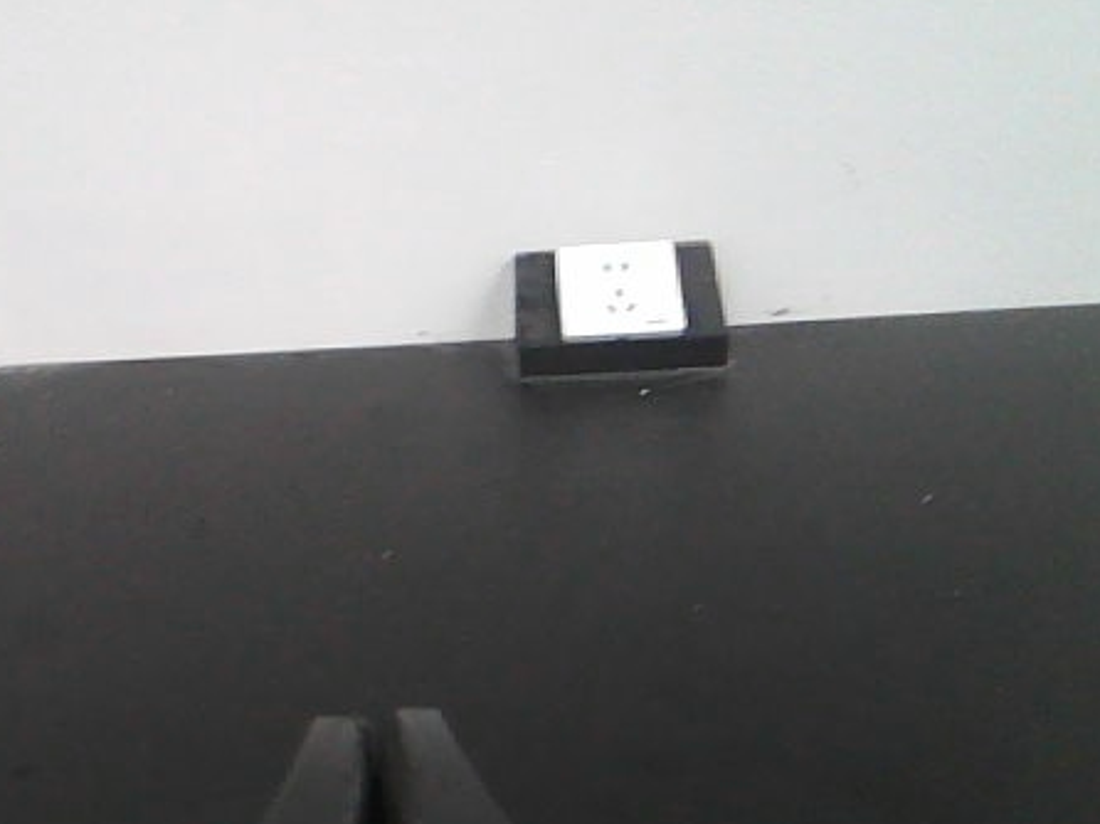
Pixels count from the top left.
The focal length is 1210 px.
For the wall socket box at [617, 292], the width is 0.087 m.
